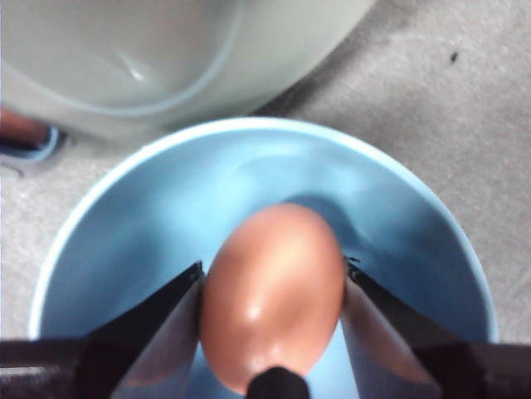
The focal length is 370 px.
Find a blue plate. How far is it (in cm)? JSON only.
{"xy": [163, 212], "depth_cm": 12.4}
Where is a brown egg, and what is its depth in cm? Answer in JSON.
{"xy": [274, 290], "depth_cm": 10.3}
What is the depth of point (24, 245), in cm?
15.5
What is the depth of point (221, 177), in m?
0.125
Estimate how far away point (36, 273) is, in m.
0.155
